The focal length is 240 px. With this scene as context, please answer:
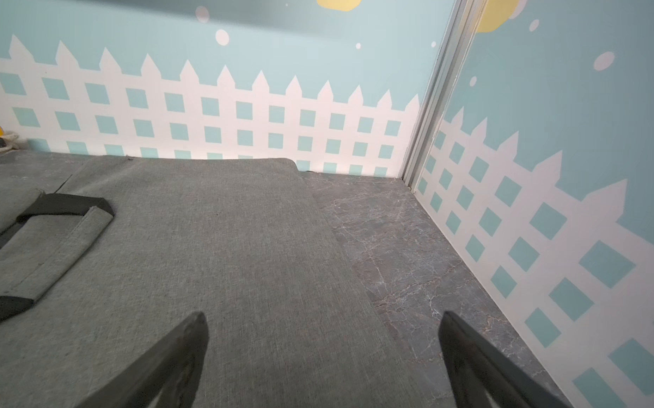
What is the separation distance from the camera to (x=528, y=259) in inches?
11.41

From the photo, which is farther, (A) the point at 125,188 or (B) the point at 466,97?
(B) the point at 466,97

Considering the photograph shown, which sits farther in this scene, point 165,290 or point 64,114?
point 64,114

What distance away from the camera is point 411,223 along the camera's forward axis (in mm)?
412

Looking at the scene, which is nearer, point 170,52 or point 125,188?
point 125,188

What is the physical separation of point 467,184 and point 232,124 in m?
0.441

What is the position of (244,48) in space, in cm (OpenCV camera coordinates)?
(-14.6, -25.6, 40.9)

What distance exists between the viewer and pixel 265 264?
9.71 inches

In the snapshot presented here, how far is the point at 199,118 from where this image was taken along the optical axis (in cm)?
45.4

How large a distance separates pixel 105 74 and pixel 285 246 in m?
0.435

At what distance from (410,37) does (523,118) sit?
253 millimetres

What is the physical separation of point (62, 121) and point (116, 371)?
0.495 metres

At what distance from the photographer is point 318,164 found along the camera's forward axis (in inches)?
21.26

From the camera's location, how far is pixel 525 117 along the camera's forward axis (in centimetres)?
29.7

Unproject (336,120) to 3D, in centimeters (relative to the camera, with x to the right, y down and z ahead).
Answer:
(1.9, -16.5, 49.5)

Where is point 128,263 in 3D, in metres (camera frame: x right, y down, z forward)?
(-0.183, 0.050, 0.216)

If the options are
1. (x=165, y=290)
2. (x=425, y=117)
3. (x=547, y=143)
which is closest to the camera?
(x=165, y=290)

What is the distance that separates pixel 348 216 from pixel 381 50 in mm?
302

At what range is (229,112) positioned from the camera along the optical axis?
45.7cm

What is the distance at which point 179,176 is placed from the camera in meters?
0.351

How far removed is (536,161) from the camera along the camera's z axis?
0.282 meters

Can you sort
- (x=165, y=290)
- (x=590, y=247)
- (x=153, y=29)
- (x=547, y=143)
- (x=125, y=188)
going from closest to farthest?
(x=165, y=290) < (x=590, y=247) < (x=547, y=143) < (x=125, y=188) < (x=153, y=29)

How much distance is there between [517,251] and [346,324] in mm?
246
